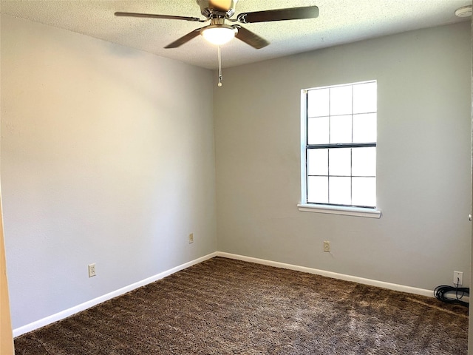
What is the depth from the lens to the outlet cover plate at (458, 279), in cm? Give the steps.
Edges: (458, 271), (457, 286)
Actual span across the view ≈ 13.3 cm
Apparent span = √((458 - 457)² + (286 - 271)²) = 15 px
Focal length ≈ 350 px
Distance from the camera = focal length · actual span / apparent span = 350 · 13.3 / 15 = 310.3 cm
